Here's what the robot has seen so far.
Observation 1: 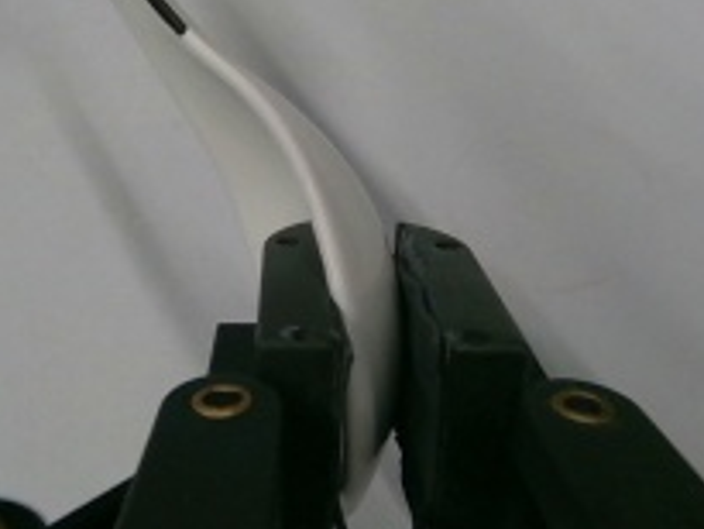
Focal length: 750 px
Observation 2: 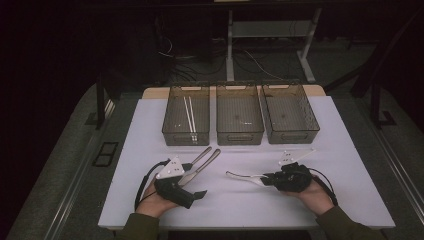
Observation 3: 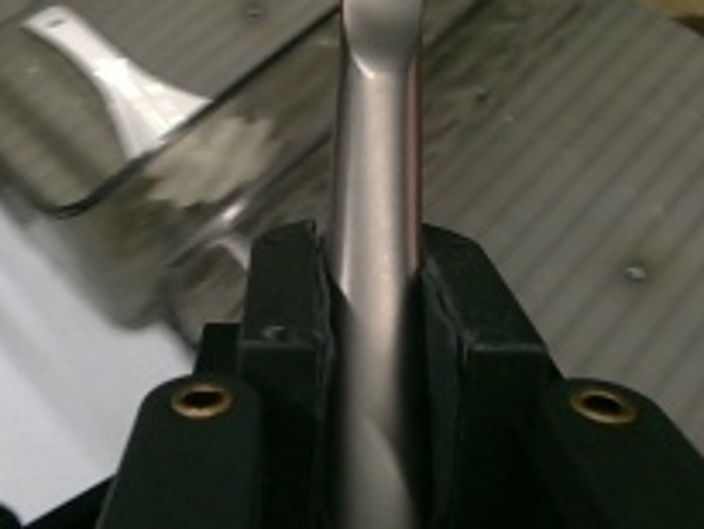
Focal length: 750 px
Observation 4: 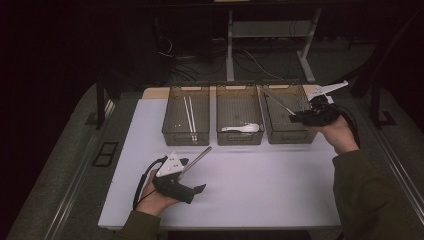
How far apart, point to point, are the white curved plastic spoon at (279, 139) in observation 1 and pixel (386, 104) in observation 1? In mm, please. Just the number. 59
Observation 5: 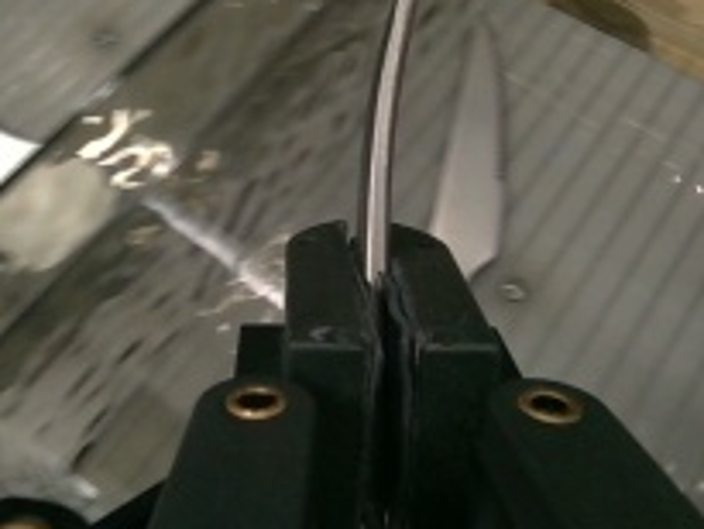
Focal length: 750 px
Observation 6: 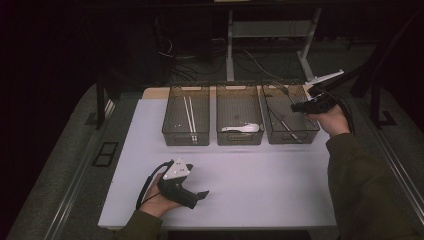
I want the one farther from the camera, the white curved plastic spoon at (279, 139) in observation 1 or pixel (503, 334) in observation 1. white curved plastic spoon at (279, 139) in observation 1
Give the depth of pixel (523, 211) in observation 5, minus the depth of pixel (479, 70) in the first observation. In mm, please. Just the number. 81
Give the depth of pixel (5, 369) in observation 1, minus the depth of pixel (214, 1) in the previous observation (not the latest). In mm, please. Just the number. -43
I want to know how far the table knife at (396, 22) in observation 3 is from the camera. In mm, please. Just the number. 134
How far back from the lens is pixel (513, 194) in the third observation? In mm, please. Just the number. 264
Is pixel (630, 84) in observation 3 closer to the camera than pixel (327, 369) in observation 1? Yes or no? No.
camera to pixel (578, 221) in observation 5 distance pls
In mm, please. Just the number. 247
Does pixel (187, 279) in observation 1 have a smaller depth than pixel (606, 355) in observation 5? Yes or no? Yes.
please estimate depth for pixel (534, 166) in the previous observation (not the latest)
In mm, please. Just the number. 254
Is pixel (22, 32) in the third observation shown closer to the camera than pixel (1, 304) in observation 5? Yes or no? No.
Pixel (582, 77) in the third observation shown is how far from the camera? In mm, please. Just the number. 289
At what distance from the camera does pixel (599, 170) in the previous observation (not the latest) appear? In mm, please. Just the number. 254
